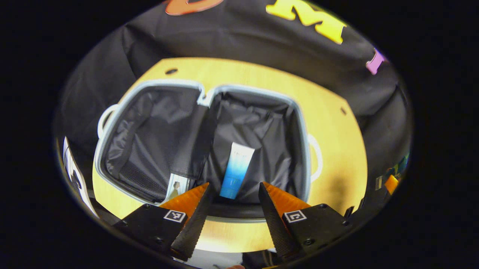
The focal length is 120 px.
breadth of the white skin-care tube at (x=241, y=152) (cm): 4
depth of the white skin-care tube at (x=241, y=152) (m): 0.26
